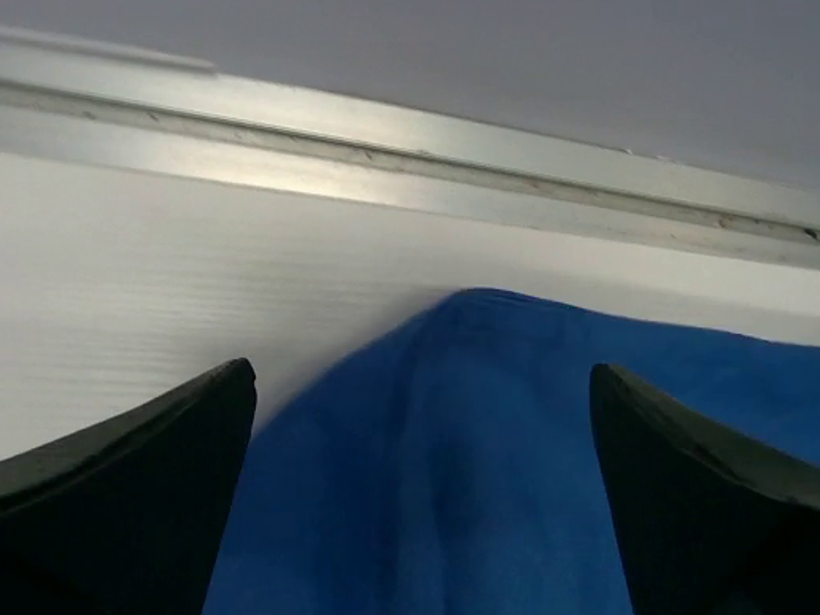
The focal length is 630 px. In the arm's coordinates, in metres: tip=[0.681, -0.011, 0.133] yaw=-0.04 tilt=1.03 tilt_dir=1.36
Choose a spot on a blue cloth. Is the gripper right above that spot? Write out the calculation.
Blue cloth: at (418, 529)
Spot straight below the gripper: (364, 374)
Offset right in the picture ≈ 0.025 m
Offset up in the picture ≈ -0.062 m
Picture right, in the arm's axes = (cos(yaw), sin(yaw)) = (cos(-0.04), sin(-0.04)) = (0.999, -0.040)
Picture up, in the arm's axes = (-sin(yaw), cos(yaw)) = (0.040, 0.999)
Move = offset right × picture right + offset up × picture up = 0.025 × (0.999, -0.040) + (-0.062) × (0.040, 0.999) = (0.022, -0.063) m
Goal = tip + move = (0.681, -0.011) + (0.022, -0.063) = (0.703, -0.074) m
Length of the move = √(0.022² + (-0.063)²) = 0.067 m
Lined up (within 0.02 m)? 0.067 ≥ 0.02, so no
